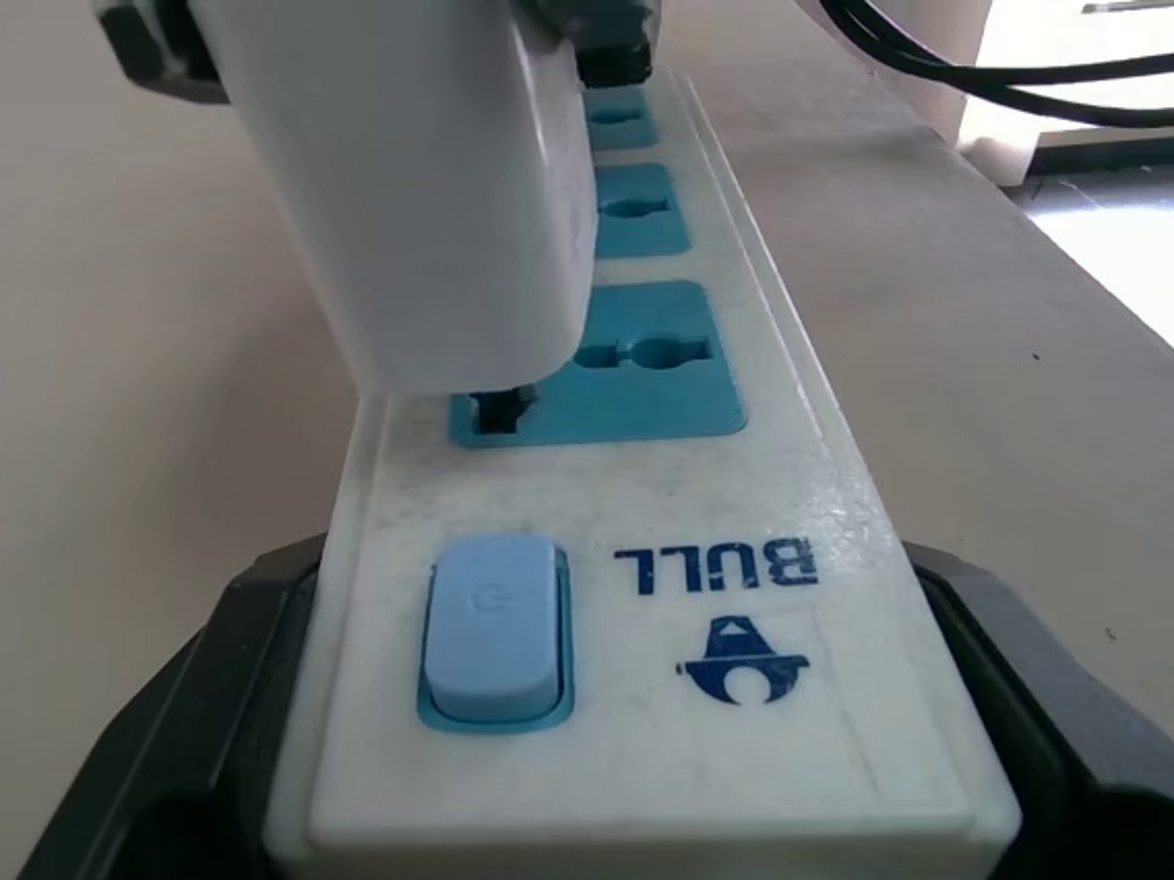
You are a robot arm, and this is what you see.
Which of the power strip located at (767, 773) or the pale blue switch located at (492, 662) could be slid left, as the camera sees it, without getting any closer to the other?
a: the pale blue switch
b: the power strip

a

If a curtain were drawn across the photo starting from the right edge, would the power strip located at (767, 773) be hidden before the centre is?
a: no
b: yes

b

